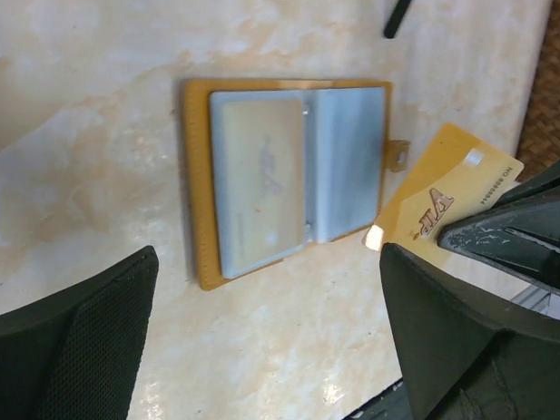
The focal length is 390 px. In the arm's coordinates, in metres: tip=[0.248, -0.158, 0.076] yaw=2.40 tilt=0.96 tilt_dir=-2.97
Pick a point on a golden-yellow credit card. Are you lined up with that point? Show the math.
Golden-yellow credit card: at (464, 172)
Where the gripper would land, going straight down: (195, 227)
Error right in the image ≈ 0.131 m
Error up in the image ≈ 0.025 m
Image right, in the arm's axes = (cos(yaw), sin(yaw)) = (cos(2.40), sin(2.40)) = (-0.737, 0.675)
Image up, in the arm's axes = (-sin(yaw), cos(yaw)) = (-0.675, -0.737)
Move = error right · image right + error up · image up = 0.131 · (-0.737, 0.675) + 0.025 · (-0.675, -0.737) = (-0.113, 0.070) m
Target = tip + move = (0.248, -0.158) + (-0.113, 0.070) = (0.135, -0.088) m
Length of the move = √((-0.113)² + 0.070²) = 0.133 m
Lined up (within 0.02 m)? 0.133 ≥ 0.02, so no
